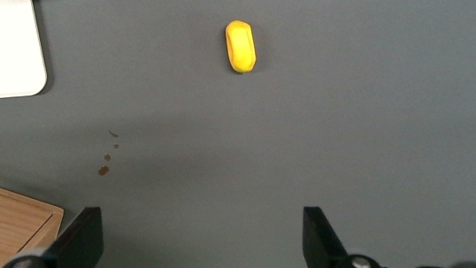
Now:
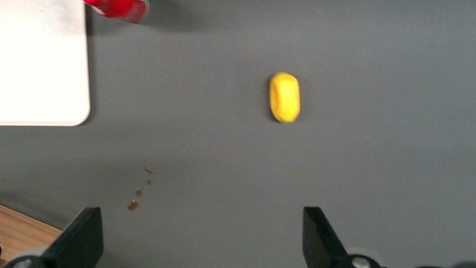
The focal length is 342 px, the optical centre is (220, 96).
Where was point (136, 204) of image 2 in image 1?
[107, 169]
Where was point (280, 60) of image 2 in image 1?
[232, 8]
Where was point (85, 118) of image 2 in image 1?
[43, 87]
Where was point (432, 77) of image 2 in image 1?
[395, 12]
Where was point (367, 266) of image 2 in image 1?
on the gripper
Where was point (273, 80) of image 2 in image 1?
[227, 29]
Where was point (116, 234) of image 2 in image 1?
[90, 200]
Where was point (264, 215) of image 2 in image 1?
[234, 169]
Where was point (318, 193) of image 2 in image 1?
[287, 143]
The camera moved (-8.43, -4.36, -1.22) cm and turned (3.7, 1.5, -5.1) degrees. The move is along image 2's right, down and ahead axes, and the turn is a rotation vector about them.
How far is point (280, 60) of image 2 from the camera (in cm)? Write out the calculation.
In image 1: (232, 8)
Lens distortion: small
With the camera's turn undone = (232, 8) rotated by (-3.7, -1.5, 5.1) degrees = (230, 32)
Disparity in x = 230 - 280 = -50 px
Pixels from centre = 230 - 220 = 10 px
Depth = (focal length * move right - pixels from centre * move ahead) / disparity = (342 * (-8.43) - 10 * (-1.22)) / (-50) = (-2883.06 - (-12.2)) / (-50) = -2870.86 / (-50) = 57.4 cm
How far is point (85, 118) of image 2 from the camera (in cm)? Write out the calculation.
In image 1: (43, 87)
Lens distortion: small
With the camera's turn undone = (43, 87) rotated by (-3.7, -1.5, 5.1) degrees = (32, 93)
Disparity in x = 32 - 85 = -53 px
Pixels from centre = 32 - 220 = -188 px
Depth = (focal length * move right - pixels from centre * move ahead) / disparity = (342 * (-8.43) - (-188) * (-1.22)) / (-53) = (-2883.06 - 229.36) / (-53) = -3112.42 / (-53) = 58.7 cm
